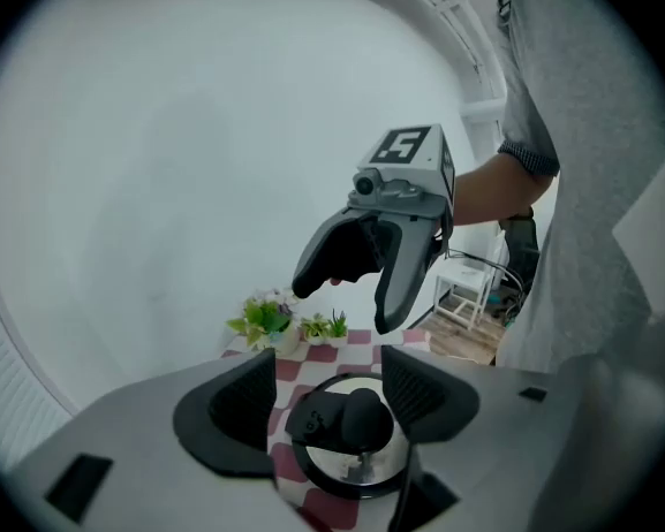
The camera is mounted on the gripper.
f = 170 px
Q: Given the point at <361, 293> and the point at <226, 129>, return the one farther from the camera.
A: The point at <361, 293>.
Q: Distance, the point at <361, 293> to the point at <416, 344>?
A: 47.1 centimeters.
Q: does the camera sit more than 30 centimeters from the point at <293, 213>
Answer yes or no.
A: Yes.
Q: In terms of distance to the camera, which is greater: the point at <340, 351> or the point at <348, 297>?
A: The point at <348, 297>.
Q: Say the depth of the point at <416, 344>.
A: 42.4 centimeters.
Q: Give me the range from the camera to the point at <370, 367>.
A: 38.3 centimeters.
